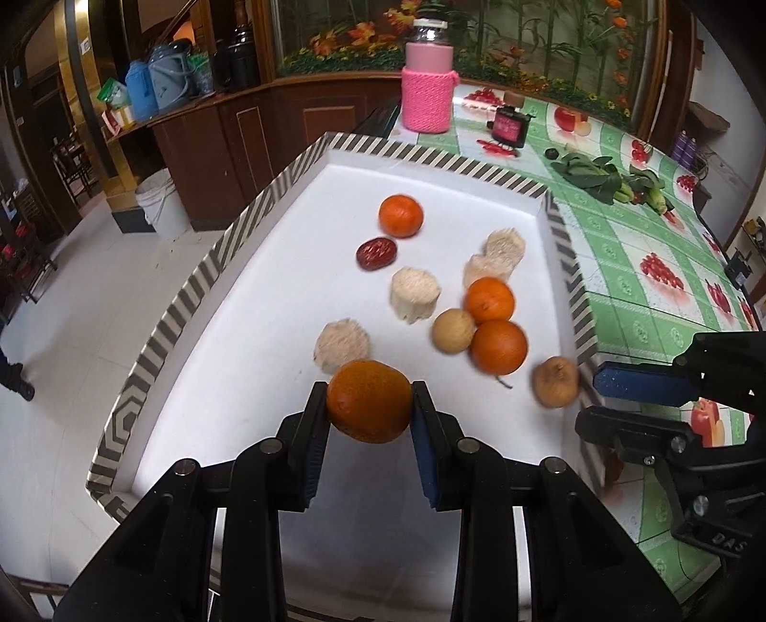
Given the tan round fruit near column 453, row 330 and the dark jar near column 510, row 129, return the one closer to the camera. the tan round fruit
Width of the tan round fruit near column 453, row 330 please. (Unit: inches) 0.9 inches
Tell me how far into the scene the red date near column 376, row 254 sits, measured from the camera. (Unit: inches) 7.2 inches
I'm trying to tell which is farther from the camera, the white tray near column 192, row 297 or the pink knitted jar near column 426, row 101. the pink knitted jar
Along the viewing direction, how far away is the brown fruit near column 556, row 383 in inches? 5.1 inches
